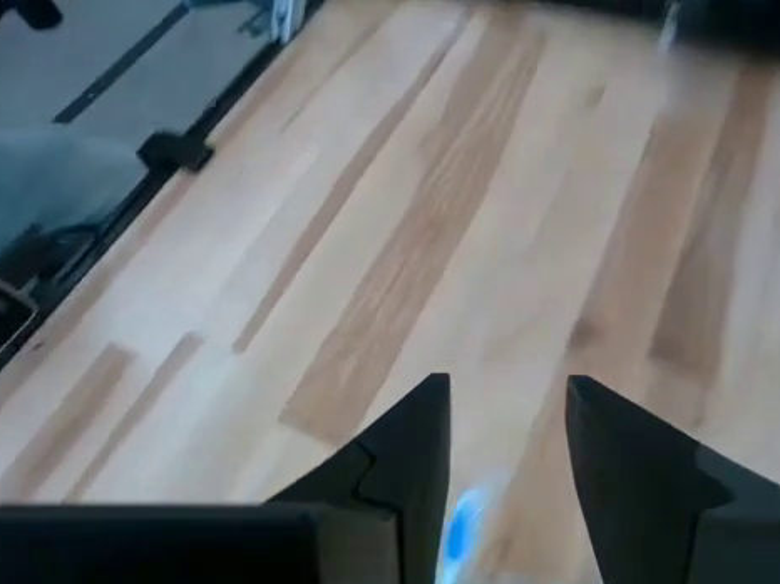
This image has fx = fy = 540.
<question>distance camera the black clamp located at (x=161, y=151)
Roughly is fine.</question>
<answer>41cm</answer>
